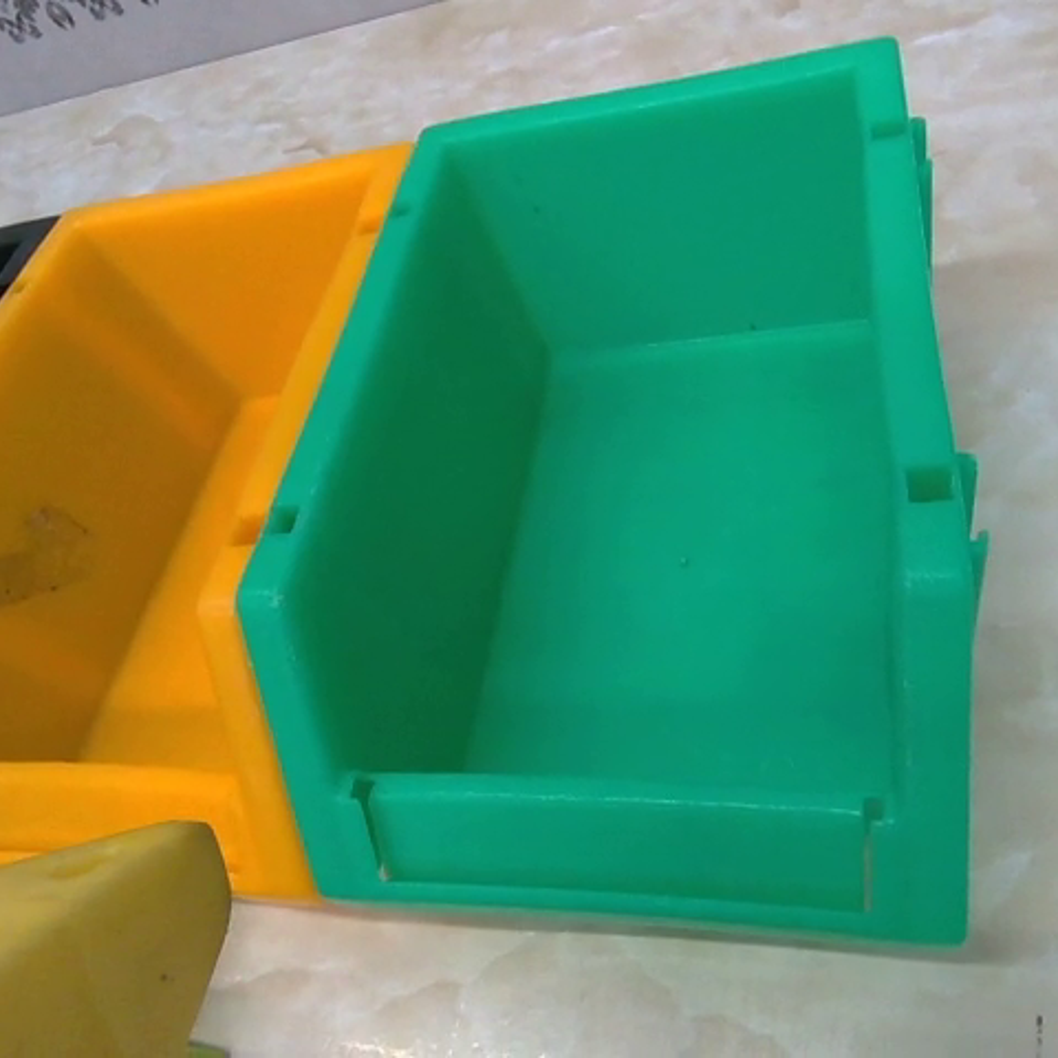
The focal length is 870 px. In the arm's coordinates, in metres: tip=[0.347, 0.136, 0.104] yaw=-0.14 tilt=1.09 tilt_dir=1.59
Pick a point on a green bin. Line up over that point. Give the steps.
Green bin: pixel (935, 662)
Where the gripper would land: (791, 987)
Gap right in the picture ≈ 0.035 m
Gap up in the picture ≈ 0.032 m
Picture right, in the arm's axes = (cos(yaw), sin(yaw)) = (cos(-0.14), sin(-0.14)) = (0.990, -0.140)
Picture up, in the arm's axes = (-sin(yaw), cos(yaw)) = (0.140, 0.990)
Move = gap right × picture right + gap up × picture up = 0.035 × (0.990, -0.140) + 0.032 × (0.140, 0.990) = (0.039, 0.027) m
Goal = tip + move = (0.347, 0.136) + (0.039, 0.027) = (0.386, 0.163) m
Length of the move = √(0.039² + 0.027²) = 0.047 m
Lined up before moving (within 0.02 m)? 0.047 ≥ 0.02, so no
